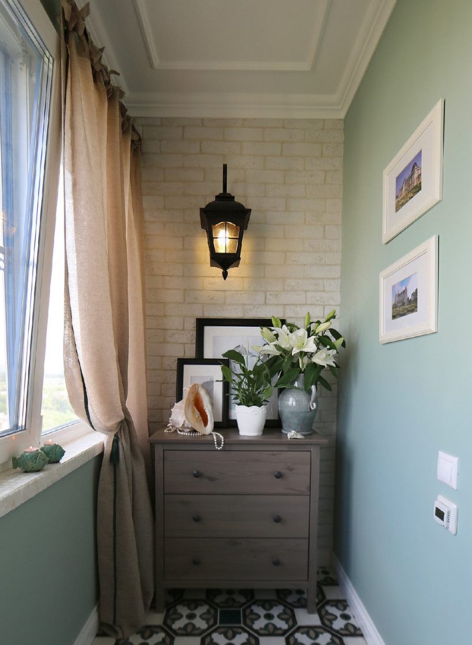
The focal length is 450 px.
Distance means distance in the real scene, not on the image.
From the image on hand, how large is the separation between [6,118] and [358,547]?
2254 mm

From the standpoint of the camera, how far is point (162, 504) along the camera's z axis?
219cm

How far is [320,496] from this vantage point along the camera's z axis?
2.66 metres

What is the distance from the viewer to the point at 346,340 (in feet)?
8.21

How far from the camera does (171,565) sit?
2180 mm

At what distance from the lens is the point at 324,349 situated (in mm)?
2293

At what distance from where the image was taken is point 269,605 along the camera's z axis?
7.30ft

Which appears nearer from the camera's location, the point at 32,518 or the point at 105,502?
the point at 32,518

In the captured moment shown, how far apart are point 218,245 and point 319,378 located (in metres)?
0.87

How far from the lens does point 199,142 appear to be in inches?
106

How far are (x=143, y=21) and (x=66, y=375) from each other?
5.21ft

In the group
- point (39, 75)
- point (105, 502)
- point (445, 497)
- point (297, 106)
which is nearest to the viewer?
point (445, 497)

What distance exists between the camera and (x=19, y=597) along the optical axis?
52.2 inches

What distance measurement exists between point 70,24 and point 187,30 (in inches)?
26.0

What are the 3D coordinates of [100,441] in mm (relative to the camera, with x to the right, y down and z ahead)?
(-609, 536, 2037)

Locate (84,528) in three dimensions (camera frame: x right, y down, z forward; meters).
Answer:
(-0.62, 0.85, 1.86)

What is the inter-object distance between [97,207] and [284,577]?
1.90m

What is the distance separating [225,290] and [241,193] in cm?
59

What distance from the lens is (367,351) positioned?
7.00 ft

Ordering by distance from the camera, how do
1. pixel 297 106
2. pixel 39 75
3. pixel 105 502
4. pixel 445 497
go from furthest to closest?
pixel 297 106
pixel 105 502
pixel 39 75
pixel 445 497

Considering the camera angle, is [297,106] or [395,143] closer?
[395,143]

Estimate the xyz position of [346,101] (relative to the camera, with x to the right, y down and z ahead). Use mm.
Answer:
(626, -1252, 2564)
